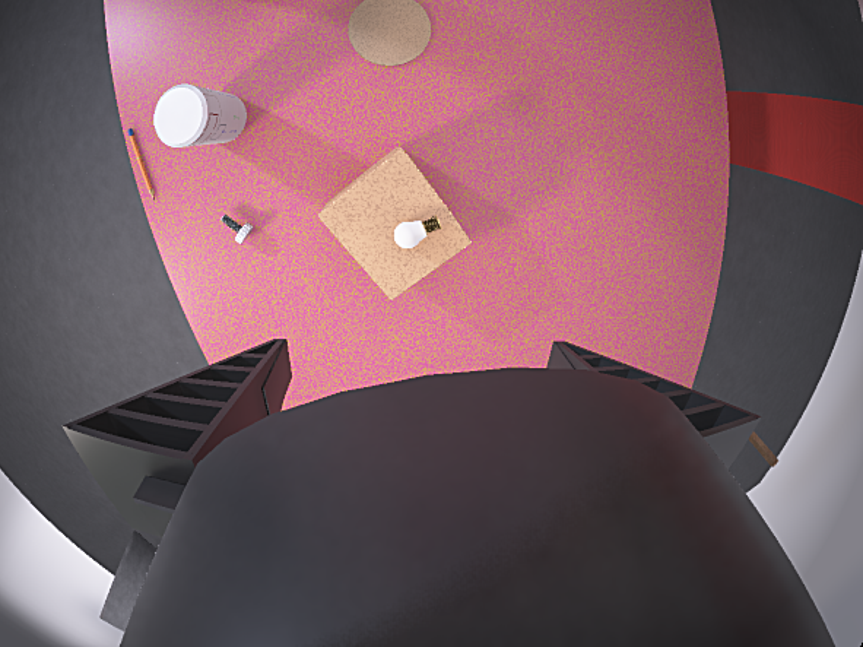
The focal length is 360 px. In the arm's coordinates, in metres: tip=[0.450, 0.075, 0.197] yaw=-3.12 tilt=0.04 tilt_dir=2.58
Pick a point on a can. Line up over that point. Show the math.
Can: pixel (197, 116)
Where the gripper would land: (390, 195)
Gap right in the picture ≈ -0.190 m
Gap up in the picture ≈ 0.091 m
Picture right, in the arm's axes = (cos(yaw), sin(yaw)) = (cos(-3.12), sin(-3.12)) = (-1.000, -0.022)
Picture up, in the arm's axes = (-sin(yaw), cos(yaw)) = (0.022, -1.000)
Move = gap right × picture right + gap up × picture up = -0.190 × (-1.000, -0.022) + 0.091 × (0.022, -1.000) = (0.192, -0.087) m
Goal = tip + move = (0.450, 0.075) + (0.192, -0.087) = (0.642, -0.012) m
Distance to move = √(0.192² + (-0.087)²) = 0.211 m
Already lined up (within 0.02 m)? 0.211 ≥ 0.02, so no
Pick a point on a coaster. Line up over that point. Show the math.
Coaster: pixel (389, 29)
Where the gripper would land: (390, 195)
Gap right in the picture ≈ -0.004 m
Gap up in the picture ≈ 0.200 m
Picture right, in the arm's axes = (cos(yaw), sin(yaw)) = (cos(-3.12), sin(-3.12)) = (-1.000, -0.022)
Picture up, in the arm's axes = (-sin(yaw), cos(yaw)) = (0.022, -1.000)
Move = gap right × picture right + gap up × picture up = -0.004 × (-1.000, -0.022) + 0.200 × (0.022, -1.000) = (0.008, -0.200) m
Goal = tip + move = (0.450, 0.075) + (0.008, -0.200) = (0.458, -0.125) m
Distance to move = √(0.008² + (-0.200)²) = 0.200 m
Already lined up (within 0.02 m)? 0.200 ≥ 0.02, so no
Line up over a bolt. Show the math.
Bolt: pixel (237, 228)
Where the gripper would land: (390, 195)
Gap right in the picture ≈ -0.198 m
Gap up in the picture ≈ -0.051 m
Picture right, in the arm's axes = (cos(yaw), sin(yaw)) = (cos(-3.12), sin(-3.12)) = (-1.000, -0.022)
Picture up, in the arm's axes = (-sin(yaw), cos(yaw)) = (0.022, -1.000)
Move = gap right × picture right + gap up × picture up = -0.198 × (-1.000, -0.022) + (-0.051) × (0.022, -1.000) = (0.197, 0.055) m
Goal = tip + move = (0.450, 0.075) + (0.197, 0.055) = (0.647, 0.130) m
Distance to move = √(0.197² + 0.055²) = 0.205 m
Already lined up (within 0.02 m)? 0.205 ≥ 0.02, so no
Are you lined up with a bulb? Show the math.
Bulb: pixel (415, 231)
Where the gripper would land: (390, 195)
Gap right in the picture ≈ 0.024 m
Gap up in the picture ≈ -0.032 m
Picture right, in the arm's axes = (cos(yaw), sin(yaw)) = (cos(-3.12), sin(-3.12)) = (-1.000, -0.022)
Picture up, in the arm's axes = (-sin(yaw), cos(yaw)) = (0.022, -1.000)
Move = gap right × picture right + gap up × picture up = 0.024 × (-1.000, -0.022) + (-0.032) × (0.022, -1.000) = (-0.025, 0.031) m
Goal = tip + move = (0.450, 0.075) + (-0.025, 0.031) = (0.425, 0.106) m
Distance to move = √((-0.025)² + 0.031²) = 0.040 m
Lined up (within 0.02 m)? 0.040 ≥ 0.02, so no
